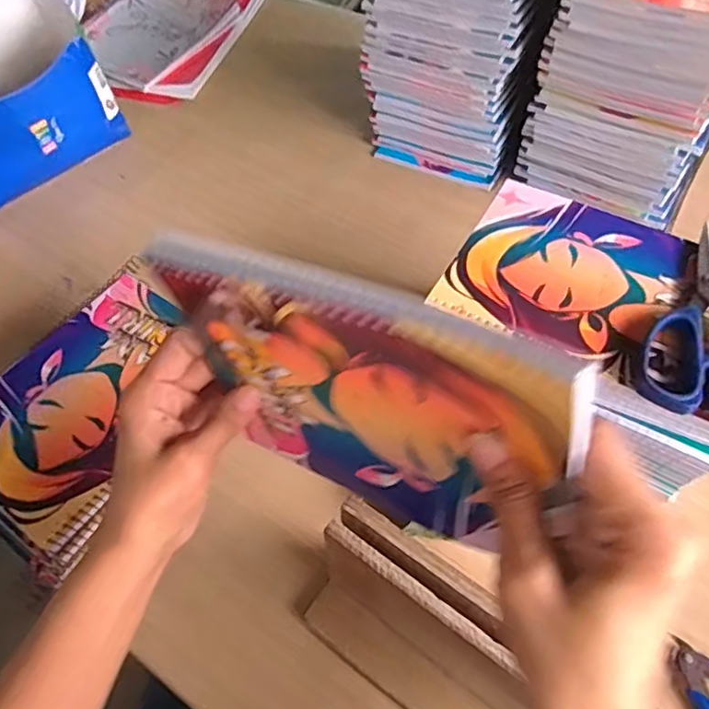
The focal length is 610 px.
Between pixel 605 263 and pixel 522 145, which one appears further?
pixel 522 145

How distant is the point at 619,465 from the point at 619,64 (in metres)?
0.476

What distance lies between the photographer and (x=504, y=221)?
0.463 m

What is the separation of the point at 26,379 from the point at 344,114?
53.8cm

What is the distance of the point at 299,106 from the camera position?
2.682 feet

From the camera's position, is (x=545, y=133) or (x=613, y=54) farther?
(x=545, y=133)

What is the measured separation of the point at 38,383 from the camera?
1.519ft

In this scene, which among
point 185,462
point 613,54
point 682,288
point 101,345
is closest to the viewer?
point 185,462

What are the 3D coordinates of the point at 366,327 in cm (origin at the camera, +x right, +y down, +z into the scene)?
(0.4, -0.9, 21.1)

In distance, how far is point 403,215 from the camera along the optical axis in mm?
712

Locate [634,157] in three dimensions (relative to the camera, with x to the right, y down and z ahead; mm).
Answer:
(274, -193, 609)

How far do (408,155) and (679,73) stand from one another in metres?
0.298

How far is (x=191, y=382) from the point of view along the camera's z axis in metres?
0.335

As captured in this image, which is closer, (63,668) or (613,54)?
(63,668)

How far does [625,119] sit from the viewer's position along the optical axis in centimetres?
58.5

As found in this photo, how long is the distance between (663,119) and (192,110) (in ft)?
1.917

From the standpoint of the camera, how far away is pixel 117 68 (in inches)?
32.91

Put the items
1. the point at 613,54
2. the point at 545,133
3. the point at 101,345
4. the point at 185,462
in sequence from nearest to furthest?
the point at 185,462
the point at 101,345
the point at 613,54
the point at 545,133

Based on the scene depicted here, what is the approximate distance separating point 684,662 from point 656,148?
44.2 centimetres

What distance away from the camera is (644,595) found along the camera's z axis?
0.633 feet

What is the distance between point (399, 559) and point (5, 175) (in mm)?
645

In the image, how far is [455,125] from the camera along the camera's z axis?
0.676 m

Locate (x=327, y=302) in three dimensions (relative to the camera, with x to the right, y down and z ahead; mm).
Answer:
(-10, -19, 218)
